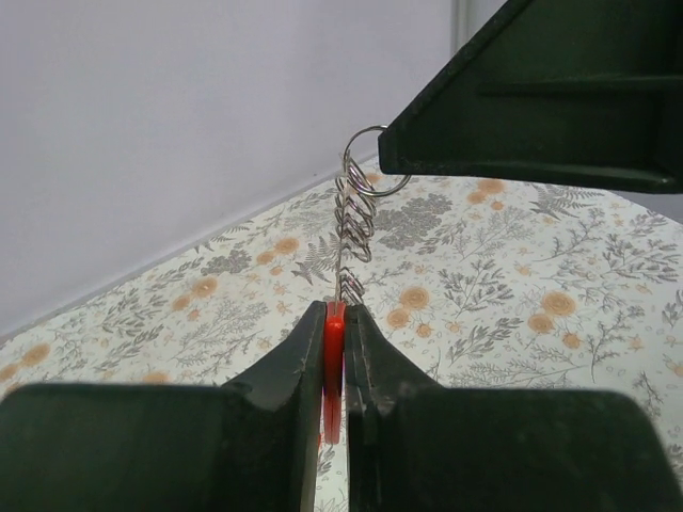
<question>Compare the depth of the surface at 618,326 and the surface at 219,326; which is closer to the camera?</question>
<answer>surface at 618,326</answer>
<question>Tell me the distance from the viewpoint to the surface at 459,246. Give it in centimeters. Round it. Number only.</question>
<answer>63</answer>
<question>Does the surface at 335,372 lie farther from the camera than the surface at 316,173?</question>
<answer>No.</answer>
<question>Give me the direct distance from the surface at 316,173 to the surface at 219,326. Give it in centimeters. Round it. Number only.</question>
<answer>38</answer>
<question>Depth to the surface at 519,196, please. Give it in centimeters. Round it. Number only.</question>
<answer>68</answer>
